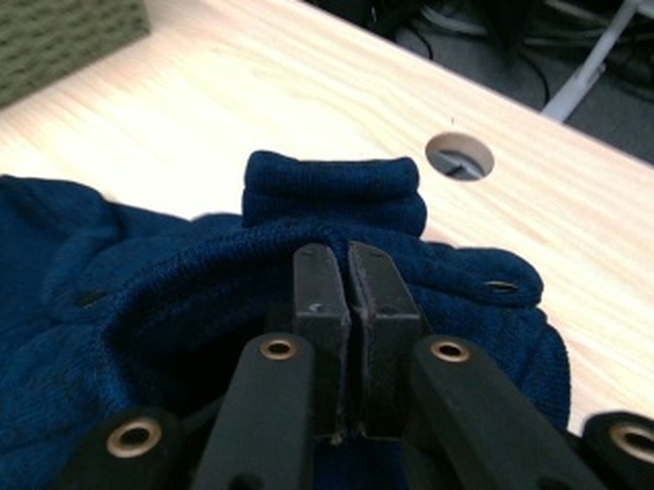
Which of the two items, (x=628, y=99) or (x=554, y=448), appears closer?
(x=554, y=448)

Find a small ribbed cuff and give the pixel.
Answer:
(334, 190)

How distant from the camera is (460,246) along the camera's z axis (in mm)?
288

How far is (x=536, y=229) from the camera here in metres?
0.30

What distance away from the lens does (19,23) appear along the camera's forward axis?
30.4 centimetres

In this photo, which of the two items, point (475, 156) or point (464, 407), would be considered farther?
point (475, 156)

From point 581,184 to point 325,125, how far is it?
18.7 centimetres

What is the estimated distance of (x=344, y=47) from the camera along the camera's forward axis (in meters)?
0.40

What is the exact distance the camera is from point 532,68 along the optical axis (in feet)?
5.10

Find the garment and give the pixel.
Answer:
(168, 297)

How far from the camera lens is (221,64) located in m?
0.38

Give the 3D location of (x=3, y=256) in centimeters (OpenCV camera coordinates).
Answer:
(-18.7, 0.6, 24.1)

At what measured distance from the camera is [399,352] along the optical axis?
77 mm

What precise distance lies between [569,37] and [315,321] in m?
1.94

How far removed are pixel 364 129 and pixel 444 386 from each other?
300mm

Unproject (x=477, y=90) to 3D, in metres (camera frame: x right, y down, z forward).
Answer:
(0.123, -0.128, 0.376)

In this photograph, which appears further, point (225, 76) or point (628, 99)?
point (628, 99)

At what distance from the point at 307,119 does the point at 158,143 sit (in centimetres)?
11.4

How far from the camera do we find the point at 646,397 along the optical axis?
9.59 inches
